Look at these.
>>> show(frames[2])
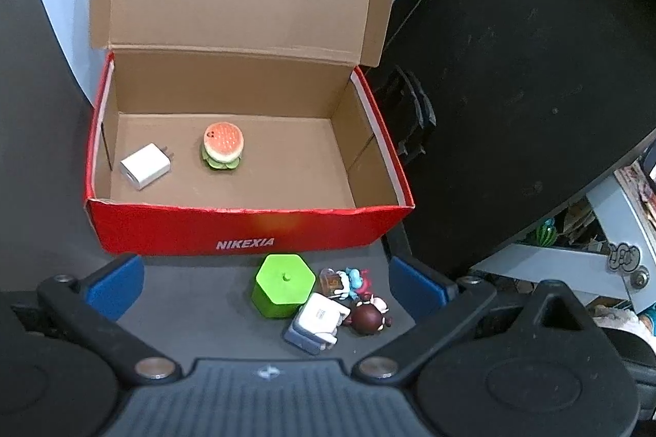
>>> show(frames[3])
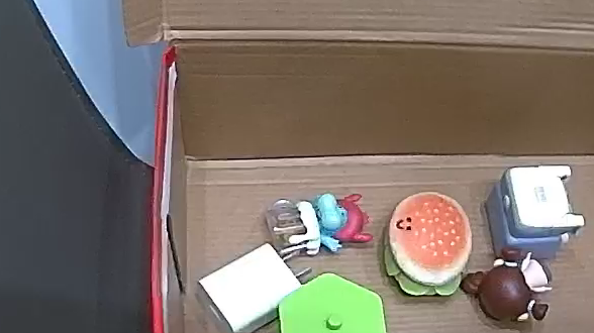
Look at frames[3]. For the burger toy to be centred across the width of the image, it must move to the left.
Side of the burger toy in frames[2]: left.
